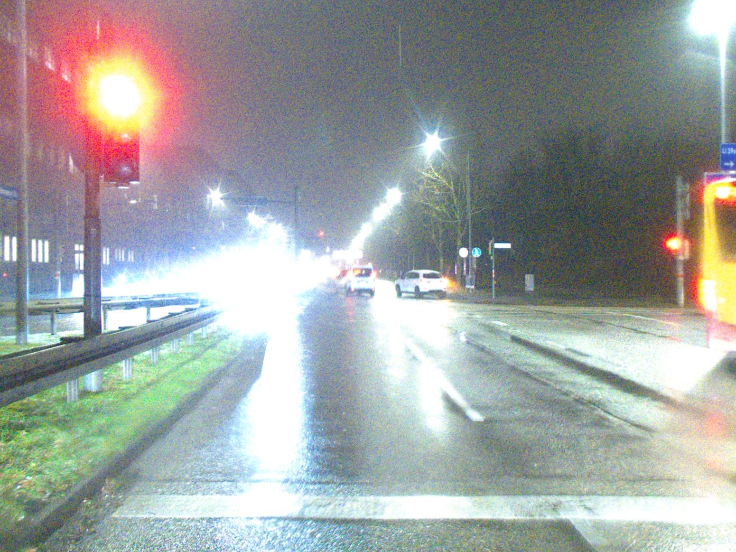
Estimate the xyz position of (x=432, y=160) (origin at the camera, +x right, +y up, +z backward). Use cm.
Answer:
(496, 850, -5894)

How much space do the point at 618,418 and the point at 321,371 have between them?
5307 millimetres

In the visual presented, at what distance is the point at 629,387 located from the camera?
1057 centimetres

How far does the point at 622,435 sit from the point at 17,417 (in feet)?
18.5

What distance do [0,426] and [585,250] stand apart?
58.9 m

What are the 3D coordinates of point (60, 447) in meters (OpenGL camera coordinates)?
(-2.28, -1.22, -5.69)

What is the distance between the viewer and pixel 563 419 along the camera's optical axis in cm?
823

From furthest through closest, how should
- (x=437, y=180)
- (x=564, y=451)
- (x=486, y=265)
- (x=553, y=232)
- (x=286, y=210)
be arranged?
(x=553, y=232)
(x=437, y=180)
(x=486, y=265)
(x=286, y=210)
(x=564, y=451)

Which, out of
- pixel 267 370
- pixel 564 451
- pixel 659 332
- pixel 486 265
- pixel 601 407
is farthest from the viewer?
pixel 486 265

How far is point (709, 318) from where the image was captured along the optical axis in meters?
12.6

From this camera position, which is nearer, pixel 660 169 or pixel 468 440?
pixel 468 440

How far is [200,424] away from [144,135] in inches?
124

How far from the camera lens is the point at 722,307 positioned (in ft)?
40.4

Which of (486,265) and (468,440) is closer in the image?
(468,440)

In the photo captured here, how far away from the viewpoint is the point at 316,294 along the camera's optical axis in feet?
138

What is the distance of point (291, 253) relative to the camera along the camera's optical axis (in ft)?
138

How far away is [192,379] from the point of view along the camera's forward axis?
9.71 m

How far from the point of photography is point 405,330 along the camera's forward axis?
1978cm

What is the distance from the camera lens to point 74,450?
574cm

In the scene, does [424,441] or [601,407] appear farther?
[601,407]

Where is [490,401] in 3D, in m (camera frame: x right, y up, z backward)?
(1.52, -1.48, -9.53)

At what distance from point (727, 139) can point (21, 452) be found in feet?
85.2

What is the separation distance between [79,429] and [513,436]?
13.1 ft
